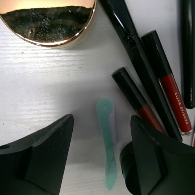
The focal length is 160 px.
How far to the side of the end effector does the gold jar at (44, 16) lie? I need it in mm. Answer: 28 millimeters left
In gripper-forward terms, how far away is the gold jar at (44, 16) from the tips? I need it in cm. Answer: 0.5 centimeters
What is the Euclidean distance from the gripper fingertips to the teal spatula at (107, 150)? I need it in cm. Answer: 3.6 centimeters
